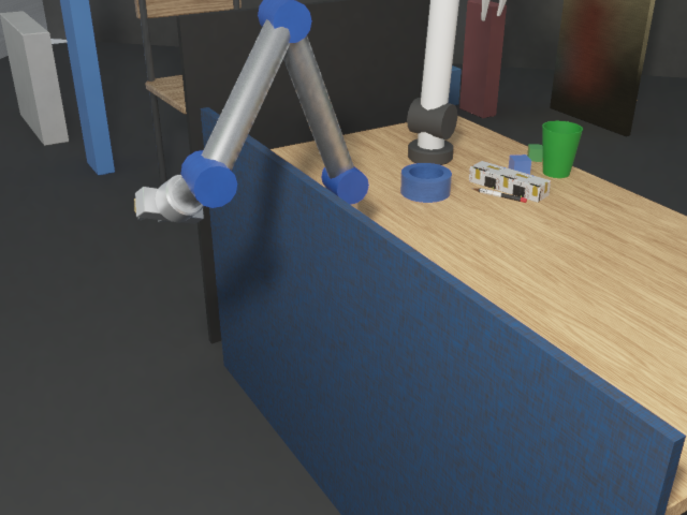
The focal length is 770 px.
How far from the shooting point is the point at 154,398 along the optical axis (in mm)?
2044

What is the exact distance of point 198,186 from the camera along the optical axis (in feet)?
3.698

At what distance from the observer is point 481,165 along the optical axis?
175.6 cm

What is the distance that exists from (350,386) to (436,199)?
45.6 cm

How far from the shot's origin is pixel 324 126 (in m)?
1.352

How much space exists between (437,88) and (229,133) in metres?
0.762

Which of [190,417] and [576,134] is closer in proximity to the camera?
[576,134]

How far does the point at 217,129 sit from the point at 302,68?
207 millimetres

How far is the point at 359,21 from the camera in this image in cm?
207.2

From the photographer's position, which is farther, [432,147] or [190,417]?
[190,417]

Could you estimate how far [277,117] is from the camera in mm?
2065

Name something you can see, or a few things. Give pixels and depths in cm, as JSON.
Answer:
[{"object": "cup", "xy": [559, 147], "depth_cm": 174.1}, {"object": "box", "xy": [510, 181], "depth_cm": 169.2}]

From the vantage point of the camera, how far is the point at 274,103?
80.42 inches

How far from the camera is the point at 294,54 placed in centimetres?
127.2

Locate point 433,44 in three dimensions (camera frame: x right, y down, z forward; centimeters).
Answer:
(20.4, -48.6, 175.5)

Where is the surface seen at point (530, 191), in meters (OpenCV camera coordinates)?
(0.407, -0.144, 1.667)

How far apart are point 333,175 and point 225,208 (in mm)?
496
